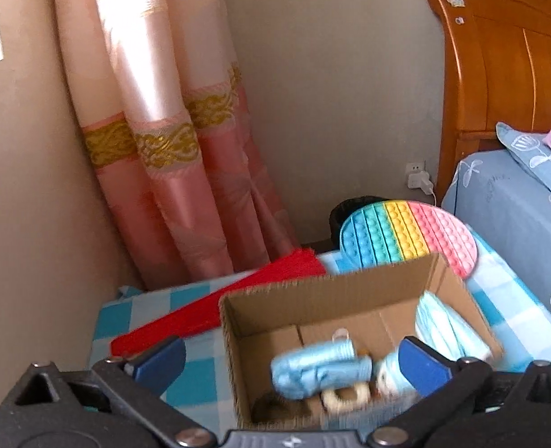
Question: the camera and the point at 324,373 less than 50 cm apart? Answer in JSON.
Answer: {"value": true}

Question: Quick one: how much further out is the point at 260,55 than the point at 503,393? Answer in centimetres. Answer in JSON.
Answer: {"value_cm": 83.6}

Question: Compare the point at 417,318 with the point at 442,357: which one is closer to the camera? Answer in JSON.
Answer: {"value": "point at 442,357"}

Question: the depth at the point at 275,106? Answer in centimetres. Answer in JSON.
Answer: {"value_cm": 99.8}

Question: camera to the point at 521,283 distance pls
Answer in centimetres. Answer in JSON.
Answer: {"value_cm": 35.4}

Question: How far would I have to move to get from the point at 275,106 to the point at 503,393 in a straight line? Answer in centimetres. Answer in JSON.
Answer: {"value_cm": 101.6}

